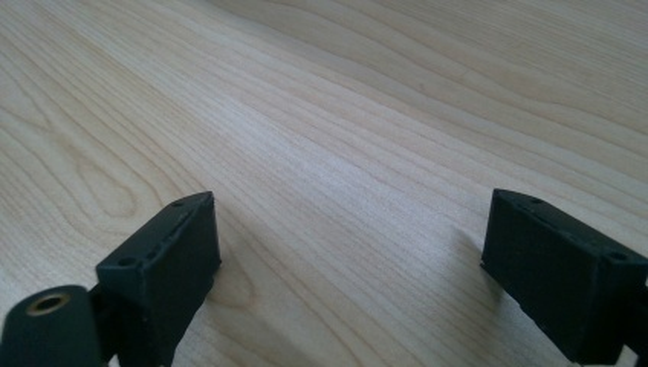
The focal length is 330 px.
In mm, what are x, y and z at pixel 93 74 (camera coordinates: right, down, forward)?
(-95, -45, 136)

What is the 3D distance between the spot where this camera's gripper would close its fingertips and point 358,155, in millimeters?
18

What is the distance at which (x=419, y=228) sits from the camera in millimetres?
105

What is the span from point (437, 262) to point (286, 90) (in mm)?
85

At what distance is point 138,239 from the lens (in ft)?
0.21

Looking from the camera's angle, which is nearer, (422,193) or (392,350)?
(392,350)

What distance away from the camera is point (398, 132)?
12.3 centimetres

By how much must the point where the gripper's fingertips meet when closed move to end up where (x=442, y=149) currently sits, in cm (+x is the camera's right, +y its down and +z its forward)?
(3.4, -1.9, 0.7)

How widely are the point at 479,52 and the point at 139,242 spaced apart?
148mm

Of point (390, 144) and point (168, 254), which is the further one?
point (390, 144)

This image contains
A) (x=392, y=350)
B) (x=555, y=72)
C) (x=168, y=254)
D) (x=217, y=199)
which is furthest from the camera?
(x=555, y=72)

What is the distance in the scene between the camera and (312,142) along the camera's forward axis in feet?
0.40

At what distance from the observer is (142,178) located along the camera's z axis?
113mm

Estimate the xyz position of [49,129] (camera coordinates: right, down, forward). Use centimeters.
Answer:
(-10.2, -2.0, 12.2)

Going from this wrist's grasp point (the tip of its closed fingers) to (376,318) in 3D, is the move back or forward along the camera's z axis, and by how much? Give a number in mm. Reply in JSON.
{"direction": "back", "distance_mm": 20}

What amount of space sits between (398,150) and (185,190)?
0.245ft

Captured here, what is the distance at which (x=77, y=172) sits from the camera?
0.11m

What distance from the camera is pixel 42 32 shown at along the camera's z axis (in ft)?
0.49

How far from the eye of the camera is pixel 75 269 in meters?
0.10

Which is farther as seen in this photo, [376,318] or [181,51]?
[181,51]

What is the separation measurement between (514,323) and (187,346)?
0.09 m

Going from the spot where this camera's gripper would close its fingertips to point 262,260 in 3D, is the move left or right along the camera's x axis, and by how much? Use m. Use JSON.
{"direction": "left", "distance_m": 0.027}

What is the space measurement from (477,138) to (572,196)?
3.6 cm

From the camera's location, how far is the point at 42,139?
0.12 meters

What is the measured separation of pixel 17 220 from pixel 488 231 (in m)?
0.14

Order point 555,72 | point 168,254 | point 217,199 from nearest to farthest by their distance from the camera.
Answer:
point 168,254 → point 217,199 → point 555,72

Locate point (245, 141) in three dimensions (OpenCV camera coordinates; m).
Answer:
(-0.028, -0.015, 0.121)
